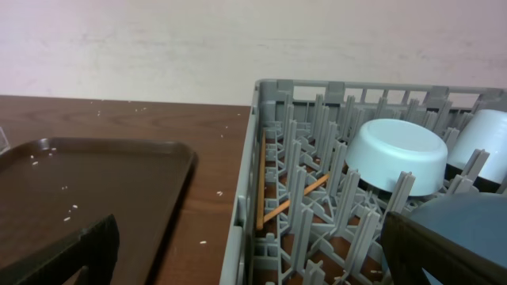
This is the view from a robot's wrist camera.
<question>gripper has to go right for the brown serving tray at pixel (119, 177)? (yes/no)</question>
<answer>no</answer>
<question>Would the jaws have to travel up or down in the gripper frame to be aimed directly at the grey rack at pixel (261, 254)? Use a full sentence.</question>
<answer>In the end effector's frame, pointing straight at the grey rack at pixel (261, 254) requires the gripper to move down.</answer>
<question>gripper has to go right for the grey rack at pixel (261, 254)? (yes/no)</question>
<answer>yes</answer>
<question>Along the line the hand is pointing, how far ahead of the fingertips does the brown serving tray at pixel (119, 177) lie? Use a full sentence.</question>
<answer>Along where the gripper points, the separation between its tips and the brown serving tray at pixel (119, 177) is 0.249 metres.</answer>
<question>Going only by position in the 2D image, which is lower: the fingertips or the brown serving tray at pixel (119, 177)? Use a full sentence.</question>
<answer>In the 2D image, the fingertips appear lower than the brown serving tray at pixel (119, 177).</answer>
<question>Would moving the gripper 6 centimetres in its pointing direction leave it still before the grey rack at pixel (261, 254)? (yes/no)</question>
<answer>yes</answer>
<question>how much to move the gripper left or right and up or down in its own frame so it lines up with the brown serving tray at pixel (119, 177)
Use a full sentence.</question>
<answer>The alignment correction needed for the brown serving tray at pixel (119, 177) in the gripper's own frame is 0.197 metres left and 0.135 metres down.</answer>
